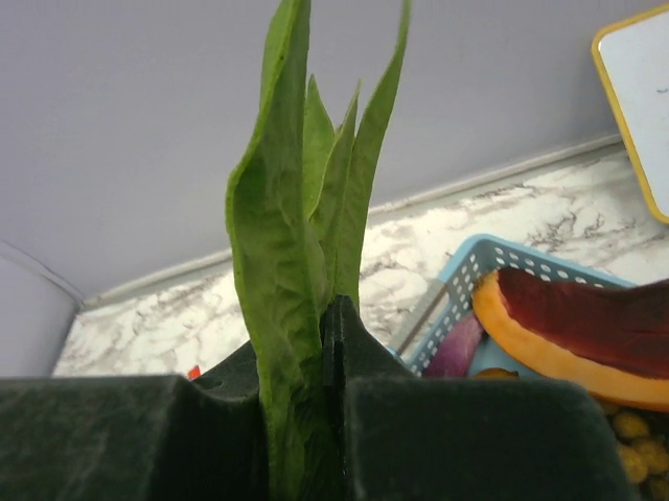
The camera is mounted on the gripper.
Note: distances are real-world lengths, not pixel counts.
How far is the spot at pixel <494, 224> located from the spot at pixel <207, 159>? 371 millimetres
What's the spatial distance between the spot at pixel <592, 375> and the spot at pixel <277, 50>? 307 millimetres
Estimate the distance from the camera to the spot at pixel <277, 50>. 68 millimetres
